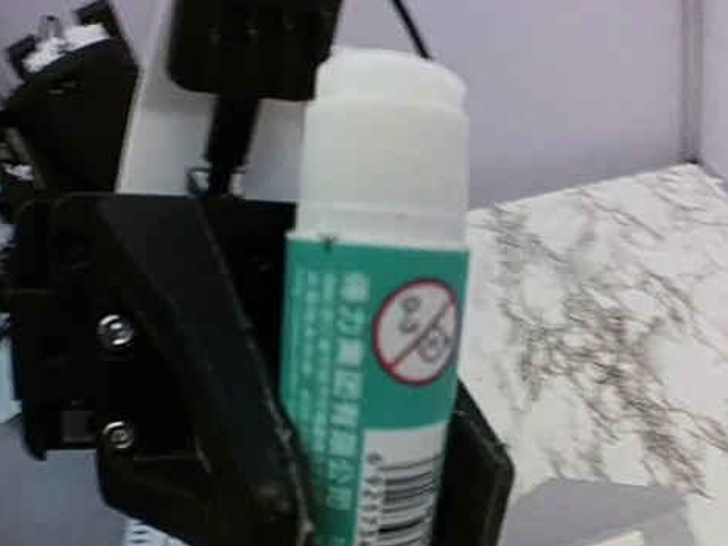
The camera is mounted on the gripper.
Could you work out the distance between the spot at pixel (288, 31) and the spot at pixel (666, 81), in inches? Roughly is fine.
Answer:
34
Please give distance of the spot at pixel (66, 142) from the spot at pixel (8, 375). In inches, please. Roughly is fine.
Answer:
30
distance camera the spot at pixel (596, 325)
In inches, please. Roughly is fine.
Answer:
22
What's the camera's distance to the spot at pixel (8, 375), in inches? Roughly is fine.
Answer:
28
